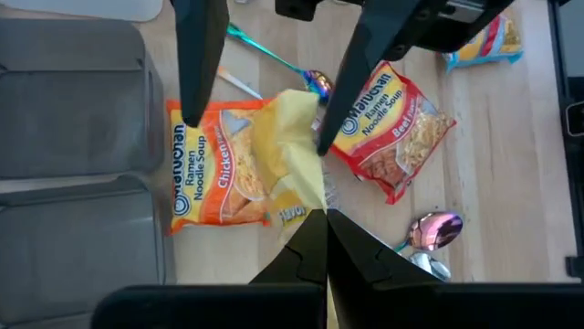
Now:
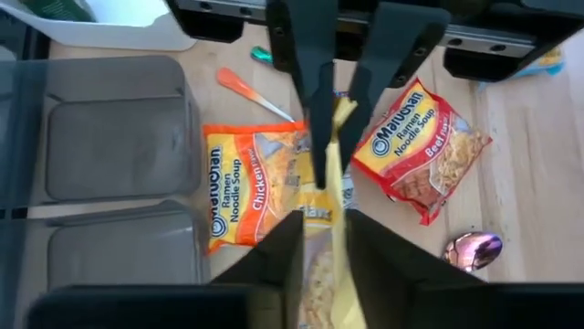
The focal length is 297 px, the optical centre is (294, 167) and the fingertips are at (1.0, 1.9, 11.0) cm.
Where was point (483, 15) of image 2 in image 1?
out of view
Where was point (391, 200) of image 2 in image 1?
[358, 179]
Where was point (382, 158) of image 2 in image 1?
[350, 137]
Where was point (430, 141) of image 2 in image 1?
[397, 121]
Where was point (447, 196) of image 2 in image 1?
[413, 175]
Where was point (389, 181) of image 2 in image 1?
[356, 160]
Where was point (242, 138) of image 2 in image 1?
[207, 114]
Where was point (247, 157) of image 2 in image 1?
[213, 134]
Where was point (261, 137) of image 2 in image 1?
[228, 114]
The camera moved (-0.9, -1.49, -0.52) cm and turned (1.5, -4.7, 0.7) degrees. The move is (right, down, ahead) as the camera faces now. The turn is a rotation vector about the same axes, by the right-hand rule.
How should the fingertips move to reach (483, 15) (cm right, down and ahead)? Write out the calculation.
Match in image 1: out of view, so can't triangulate
Depth ~ 13.2 cm
Right of the camera = (x - centre x) * depth / focal length = (483 - 294) * 13.2 / 297 = 8.4 cm
Down from the camera = (y - centre y) * depth / focal length = (15 - 167) * 13.2 / 297 = -6.8 cm
Offset = (right, down, depth) - fingertips = (8.4, -6.8, 13.2) - (1.0, 1.9, 11.0) = (7.4, -8.7, 2.2) cm
Would the fingertips close on that exact spot? no
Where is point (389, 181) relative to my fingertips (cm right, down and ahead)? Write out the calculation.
Match in image 1: (356, 160)
Lens distortion: small
Without the rotation = (356, 160) rotated by (-1.5, 4.7, -0.7) degrees = (382, 167)
Shift in y = 167 - 181 = -14 px
Pixels from centre = 167 - 167 = 0 px
Depth = (focal length * move down - pixels from centre * move ahead) / shift = (297 * (-1.49) - 0 * (-0.52)) / (-14) = (-442.53 - 0) / (-14) = -442.53 / (-14) = 31.6 cm
Right of the camera = (x - centre x) * depth / focal length = (389 - 294) * 31.6 / 297 = 10.1 cm
Down from the camera = (y - centre y) * depth / focal length = (181 - 167) * 31.6 / 297 = 1.5 cm
Offset = (right, down, depth) - fingertips = (10.1, 1.5, 31.6) - (1.0, 1.9, 11.0) = (9.1, -0.4, 20.6) cm
Would the fingertips close on that exact spot? no
